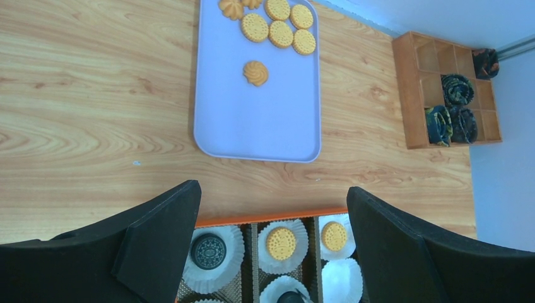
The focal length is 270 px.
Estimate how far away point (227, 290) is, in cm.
36.7
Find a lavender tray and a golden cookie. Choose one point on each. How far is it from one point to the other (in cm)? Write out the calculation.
Lavender tray: at (257, 123), depth ≈ 43.6 cm
Golden cookie: at (281, 243), depth ≈ 41.5 cm
Offset in the image plane ≈ 18.9 cm
Depth offset = 43.6 - 41.5 = 2.1 cm
Total distance = √(offset in the image plane² + depth offset²) = √(18.9² + 2.1²) = 19.0 cm
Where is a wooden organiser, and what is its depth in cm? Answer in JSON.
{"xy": [429, 57], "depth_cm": 64.8}
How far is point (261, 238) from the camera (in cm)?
40.8
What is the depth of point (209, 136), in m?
0.397
